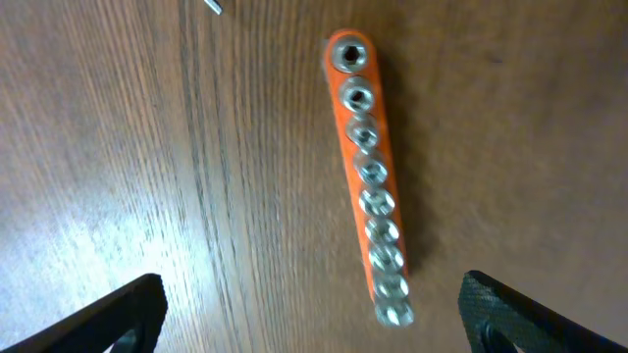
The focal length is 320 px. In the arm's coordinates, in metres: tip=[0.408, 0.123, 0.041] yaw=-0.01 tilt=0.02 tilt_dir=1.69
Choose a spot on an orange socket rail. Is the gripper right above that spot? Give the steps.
Orange socket rail: pixel (349, 60)
Where the gripper would land: (313, 207)
Error right in the picture: about 0.011 m
Error up in the picture: about 0.062 m
Picture right, in the arm's axes = (cos(yaw), sin(yaw)) = (cos(-0.01), sin(-0.01)) = (1.000, -0.010)
Picture up, in the arm's axes = (-sin(yaw), cos(yaw)) = (0.010, 1.000)
Move = error right * picture right + error up * picture up = 0.011 * (1.000, -0.010) + 0.062 * (0.010, 1.000) = (0.012, 0.062) m
New position = tip + move = (0.408, 0.123) + (0.012, 0.062) = (0.420, 0.185) m
Length of the move = sqrt(0.012^2 + 0.062^2) = 0.063 m
Lined up (within 0.02 m)? 0.063 >= 0.02, so no
